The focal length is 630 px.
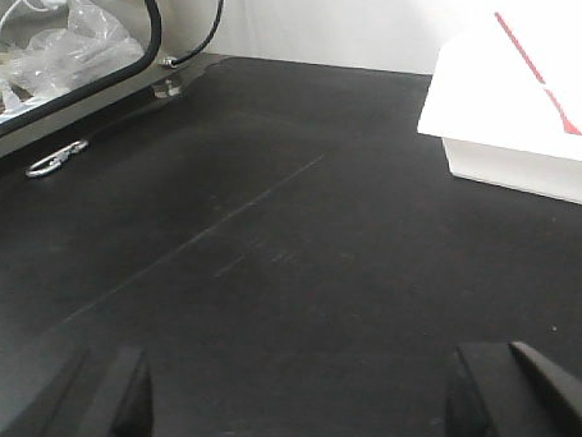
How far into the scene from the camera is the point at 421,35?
78.8 centimetres

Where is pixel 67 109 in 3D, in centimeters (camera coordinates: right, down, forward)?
(-31.7, -15.5, 90.3)

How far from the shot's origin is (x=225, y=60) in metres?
1.09

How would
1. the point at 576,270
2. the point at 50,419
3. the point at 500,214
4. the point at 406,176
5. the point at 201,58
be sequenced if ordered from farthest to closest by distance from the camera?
the point at 201,58
the point at 406,176
the point at 500,214
the point at 576,270
the point at 50,419

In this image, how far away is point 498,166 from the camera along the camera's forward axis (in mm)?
524

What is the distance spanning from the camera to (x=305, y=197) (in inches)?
24.07

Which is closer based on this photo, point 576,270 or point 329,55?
point 576,270

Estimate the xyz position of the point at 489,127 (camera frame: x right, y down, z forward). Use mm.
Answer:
(156, -72, 497)

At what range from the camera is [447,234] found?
502mm

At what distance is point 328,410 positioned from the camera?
14.77 inches

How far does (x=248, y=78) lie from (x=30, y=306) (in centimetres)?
54.2

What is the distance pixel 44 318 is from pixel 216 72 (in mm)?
614

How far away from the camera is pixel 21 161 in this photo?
0.86m

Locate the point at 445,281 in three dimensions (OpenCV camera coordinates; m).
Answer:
(0.111, 0.046, 0.451)

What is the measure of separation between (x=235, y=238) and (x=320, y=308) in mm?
145

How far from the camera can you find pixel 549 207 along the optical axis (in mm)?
499

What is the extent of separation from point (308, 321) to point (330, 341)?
0.03 meters

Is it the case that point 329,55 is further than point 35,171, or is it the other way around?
point 329,55

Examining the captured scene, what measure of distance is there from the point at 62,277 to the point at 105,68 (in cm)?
44.1

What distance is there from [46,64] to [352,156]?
47.6 cm

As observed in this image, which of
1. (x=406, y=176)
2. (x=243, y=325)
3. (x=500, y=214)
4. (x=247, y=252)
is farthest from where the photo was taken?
(x=406, y=176)

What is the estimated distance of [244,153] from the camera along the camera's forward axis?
2.421ft

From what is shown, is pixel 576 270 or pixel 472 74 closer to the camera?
pixel 576 270
